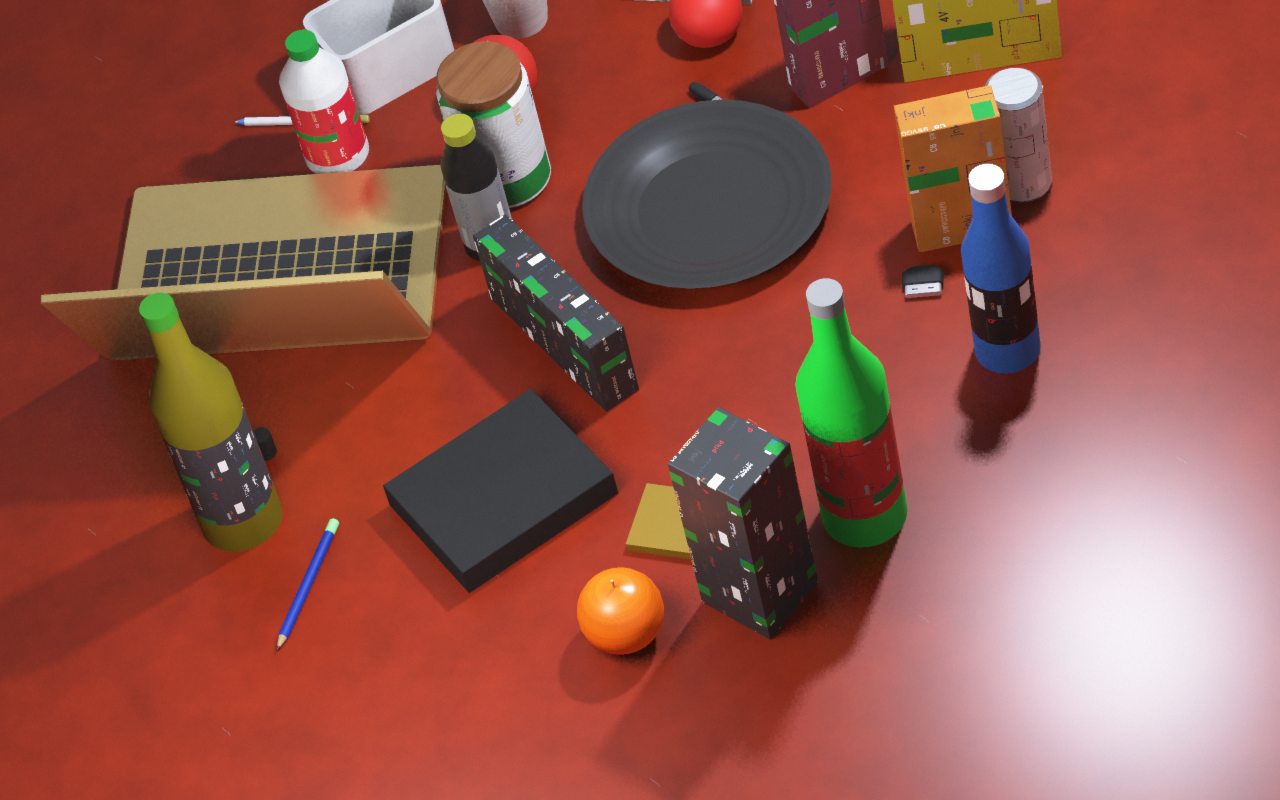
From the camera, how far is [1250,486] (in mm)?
3172

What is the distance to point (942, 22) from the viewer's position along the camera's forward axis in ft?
11.409

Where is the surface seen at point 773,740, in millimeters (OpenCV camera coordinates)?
(113, 287, 3085)

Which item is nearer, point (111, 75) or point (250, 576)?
point (250, 576)

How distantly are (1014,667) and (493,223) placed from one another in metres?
0.663

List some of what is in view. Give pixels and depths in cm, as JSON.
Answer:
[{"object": "box", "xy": [744, 522], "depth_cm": 302.1}]

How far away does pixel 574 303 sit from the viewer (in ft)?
10.836

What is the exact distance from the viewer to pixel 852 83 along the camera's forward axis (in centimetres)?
354.4

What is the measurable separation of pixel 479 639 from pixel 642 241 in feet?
1.519

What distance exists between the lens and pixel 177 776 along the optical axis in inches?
124.36

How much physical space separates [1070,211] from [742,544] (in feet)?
1.826

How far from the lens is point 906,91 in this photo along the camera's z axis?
353.0 centimetres

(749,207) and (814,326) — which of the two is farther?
(749,207)

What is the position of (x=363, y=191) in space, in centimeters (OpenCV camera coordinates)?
(-26.8, -20.2, 354.4)

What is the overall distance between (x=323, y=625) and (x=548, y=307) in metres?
0.352

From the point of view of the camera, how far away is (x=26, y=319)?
3525 mm

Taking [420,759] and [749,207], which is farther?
[749,207]

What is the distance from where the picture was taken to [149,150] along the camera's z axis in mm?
3642
